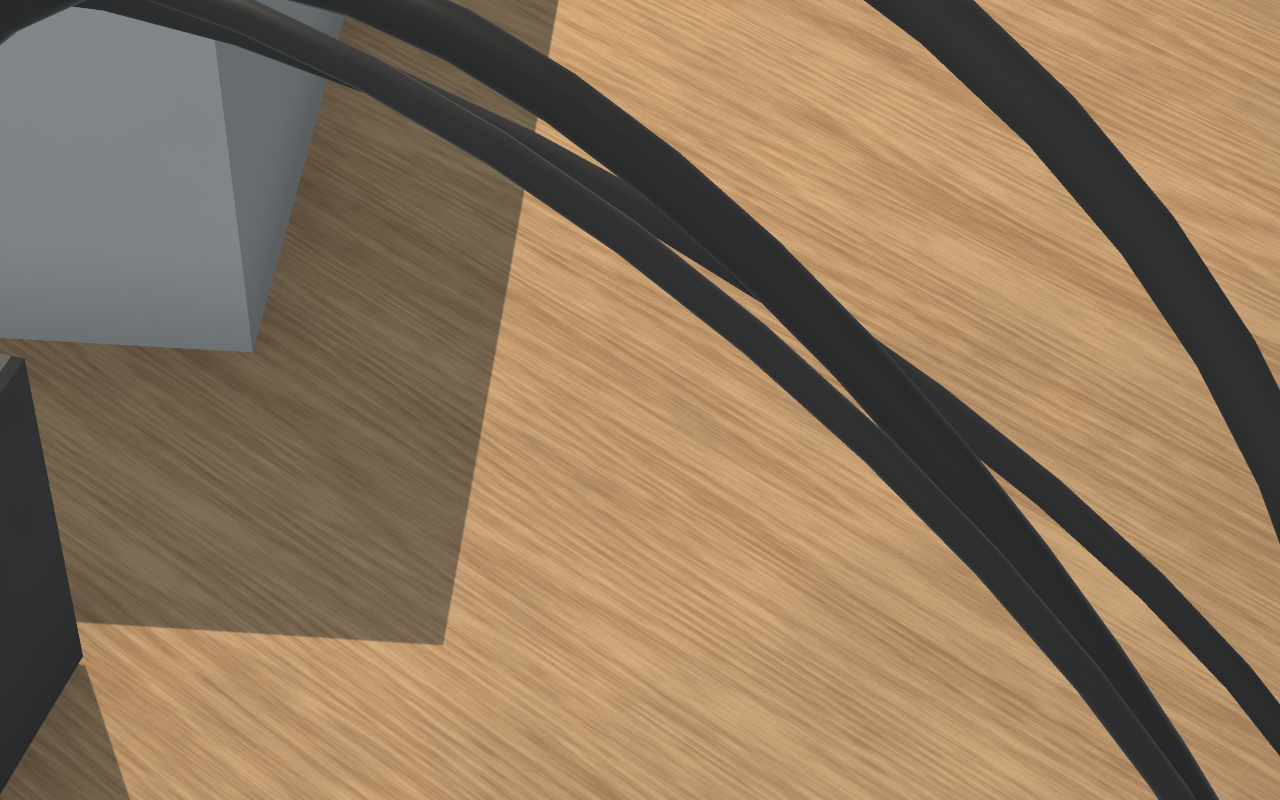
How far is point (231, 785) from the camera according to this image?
67.5 cm

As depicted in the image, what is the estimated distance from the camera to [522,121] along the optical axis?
86.7cm

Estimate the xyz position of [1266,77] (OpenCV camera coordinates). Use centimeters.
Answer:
(19.7, -10.1, 88.5)

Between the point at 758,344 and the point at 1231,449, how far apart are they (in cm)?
37.1

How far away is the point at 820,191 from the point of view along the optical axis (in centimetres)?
84.3

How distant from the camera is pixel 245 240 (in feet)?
2.53

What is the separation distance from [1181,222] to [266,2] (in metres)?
0.27

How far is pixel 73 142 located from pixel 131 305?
0.187ft

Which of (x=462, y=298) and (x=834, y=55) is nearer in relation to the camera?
(x=462, y=298)

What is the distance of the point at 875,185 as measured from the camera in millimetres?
845

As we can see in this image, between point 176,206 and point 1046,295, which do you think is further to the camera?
point 1046,295

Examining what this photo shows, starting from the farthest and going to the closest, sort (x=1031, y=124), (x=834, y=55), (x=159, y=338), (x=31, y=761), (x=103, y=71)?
(x=834, y=55) → (x=159, y=338) → (x=103, y=71) → (x=31, y=761) → (x=1031, y=124)

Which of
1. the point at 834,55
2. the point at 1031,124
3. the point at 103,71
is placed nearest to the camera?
the point at 1031,124

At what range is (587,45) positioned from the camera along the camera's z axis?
0.90 meters

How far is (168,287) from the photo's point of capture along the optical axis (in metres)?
0.78

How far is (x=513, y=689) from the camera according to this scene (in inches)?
27.48

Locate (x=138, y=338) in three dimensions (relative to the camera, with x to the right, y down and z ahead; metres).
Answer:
(-0.140, -0.017, 0.789)

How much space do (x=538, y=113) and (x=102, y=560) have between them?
313 mm

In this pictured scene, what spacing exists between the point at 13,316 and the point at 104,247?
0.04 meters

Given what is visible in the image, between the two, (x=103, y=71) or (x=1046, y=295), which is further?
(x=1046, y=295)

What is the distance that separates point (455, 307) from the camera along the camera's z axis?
803 millimetres

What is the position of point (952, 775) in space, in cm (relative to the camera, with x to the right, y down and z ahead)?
(7.5, 9.0, 67.8)

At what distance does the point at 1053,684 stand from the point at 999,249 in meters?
0.17
